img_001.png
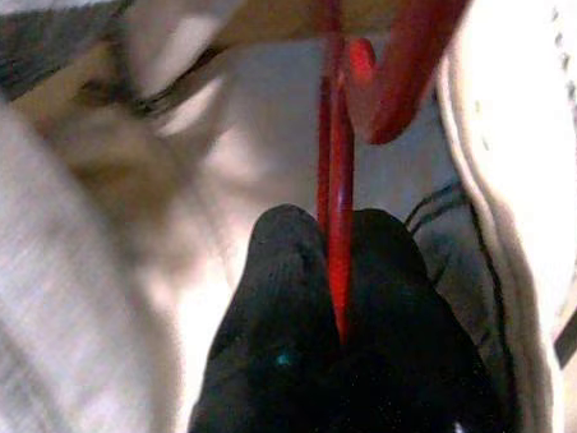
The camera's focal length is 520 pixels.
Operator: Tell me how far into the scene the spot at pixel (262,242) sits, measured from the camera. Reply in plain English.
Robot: The spot at pixel (262,242) sits about 0.077 m away.
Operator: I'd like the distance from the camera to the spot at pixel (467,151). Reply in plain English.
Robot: Maybe 0.065 m.
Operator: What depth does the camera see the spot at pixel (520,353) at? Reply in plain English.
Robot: 0.065 m, roughly.
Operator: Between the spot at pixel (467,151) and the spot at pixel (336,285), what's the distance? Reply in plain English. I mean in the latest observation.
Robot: They're about 0.025 m apart.
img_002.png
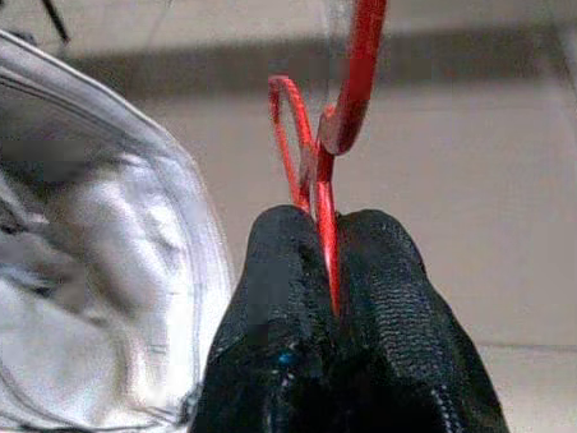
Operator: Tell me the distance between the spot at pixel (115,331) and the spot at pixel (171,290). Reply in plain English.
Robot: Somewhere around 0.044 m.
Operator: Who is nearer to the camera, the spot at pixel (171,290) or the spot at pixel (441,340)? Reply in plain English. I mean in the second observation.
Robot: The spot at pixel (441,340), by the look of it.
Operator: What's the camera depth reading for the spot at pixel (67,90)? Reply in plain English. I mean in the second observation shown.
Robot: 0.278 m from the camera.
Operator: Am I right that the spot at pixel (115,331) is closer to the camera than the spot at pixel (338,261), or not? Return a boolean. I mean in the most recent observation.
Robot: False
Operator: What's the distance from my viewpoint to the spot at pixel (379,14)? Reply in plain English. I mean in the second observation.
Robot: Depth: 0.057 m.
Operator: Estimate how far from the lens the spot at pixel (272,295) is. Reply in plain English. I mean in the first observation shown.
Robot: Close to 0.065 m.
